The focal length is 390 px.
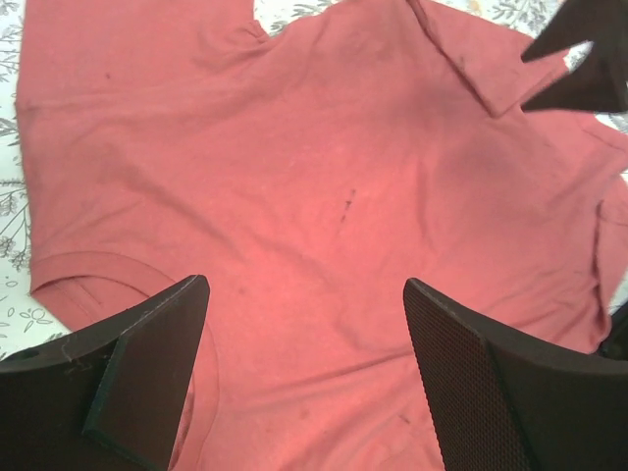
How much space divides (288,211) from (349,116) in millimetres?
119

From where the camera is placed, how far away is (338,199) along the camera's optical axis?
369mm

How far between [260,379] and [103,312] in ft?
0.448

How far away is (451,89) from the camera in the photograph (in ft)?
1.409

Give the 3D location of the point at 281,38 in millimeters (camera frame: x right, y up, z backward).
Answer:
(-25, 196, -375)

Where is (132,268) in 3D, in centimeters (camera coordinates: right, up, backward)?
(-13.9, -2.4, -30.8)

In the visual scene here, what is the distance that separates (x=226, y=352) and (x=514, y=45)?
484 mm

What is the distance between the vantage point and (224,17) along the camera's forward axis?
0.361 m

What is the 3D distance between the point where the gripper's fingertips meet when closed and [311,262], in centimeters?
20.5

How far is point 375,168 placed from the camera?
38.5 centimetres

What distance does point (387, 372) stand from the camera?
359 mm

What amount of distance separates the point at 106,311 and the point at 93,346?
9.69 inches

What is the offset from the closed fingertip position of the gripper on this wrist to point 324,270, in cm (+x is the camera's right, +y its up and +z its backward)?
(1.8, -1.1, -20.7)

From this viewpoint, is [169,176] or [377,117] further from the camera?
[377,117]

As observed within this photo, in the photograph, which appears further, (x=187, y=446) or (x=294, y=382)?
(x=294, y=382)

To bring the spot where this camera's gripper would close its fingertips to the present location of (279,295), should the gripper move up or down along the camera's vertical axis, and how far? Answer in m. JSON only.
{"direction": "down", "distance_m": 0.032}

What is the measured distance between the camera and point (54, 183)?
0.300 meters

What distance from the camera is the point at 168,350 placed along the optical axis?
4.32 inches

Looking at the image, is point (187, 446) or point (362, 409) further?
point (362, 409)

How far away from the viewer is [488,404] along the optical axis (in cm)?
7.9

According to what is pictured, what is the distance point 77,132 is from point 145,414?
291 mm

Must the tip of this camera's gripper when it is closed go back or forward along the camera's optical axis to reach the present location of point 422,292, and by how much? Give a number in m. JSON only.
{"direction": "back", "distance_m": 0.025}

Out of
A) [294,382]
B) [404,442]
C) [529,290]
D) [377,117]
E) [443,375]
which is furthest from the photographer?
[529,290]

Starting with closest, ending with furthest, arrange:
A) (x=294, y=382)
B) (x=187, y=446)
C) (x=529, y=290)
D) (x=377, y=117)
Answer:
(x=187, y=446) < (x=294, y=382) < (x=377, y=117) < (x=529, y=290)

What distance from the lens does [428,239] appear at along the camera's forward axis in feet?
1.290

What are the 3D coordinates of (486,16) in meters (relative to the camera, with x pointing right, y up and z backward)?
(0.220, 0.272, -0.464)

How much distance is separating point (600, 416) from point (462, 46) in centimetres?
48.5
